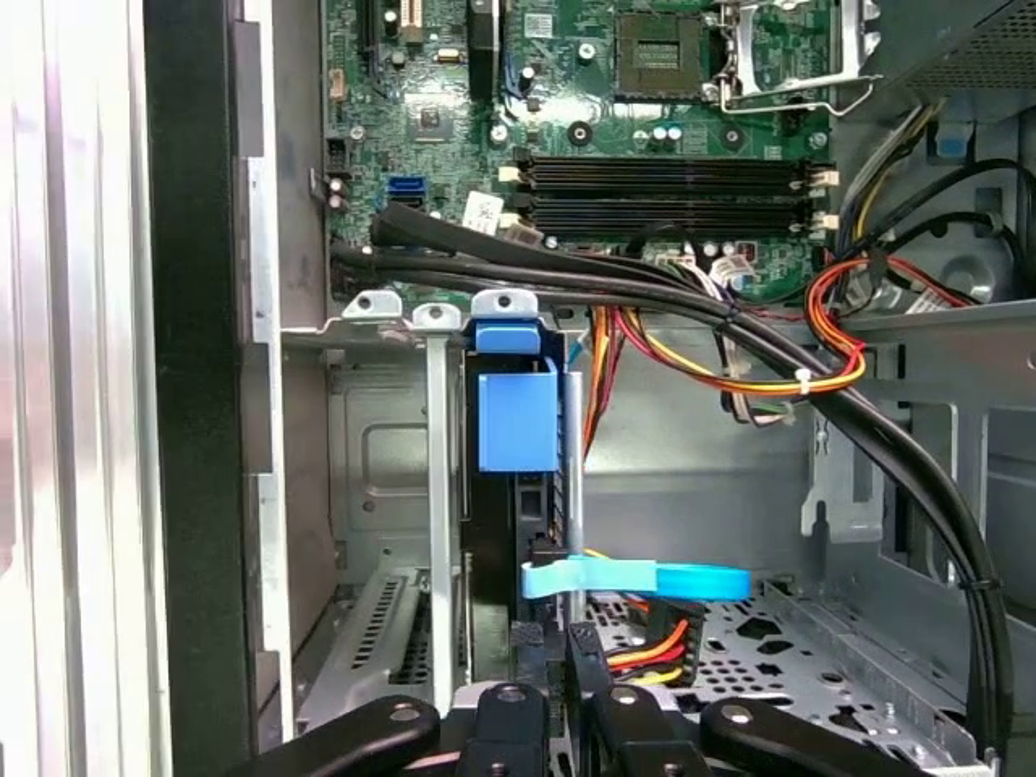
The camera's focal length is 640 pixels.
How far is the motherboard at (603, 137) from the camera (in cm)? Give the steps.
Actual span: about 24.2 cm
Edge pixels: (326, 111), (826, 159)
Span in the image = sqrt((826 - 326)^2 + (159 - 111)^2) = 502 px
Depth = focal length * actual span / span in the image = 640 * 24.2 / 502 = 30.9 cm
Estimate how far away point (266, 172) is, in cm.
15.3
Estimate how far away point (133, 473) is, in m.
0.32
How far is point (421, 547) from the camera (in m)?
0.32
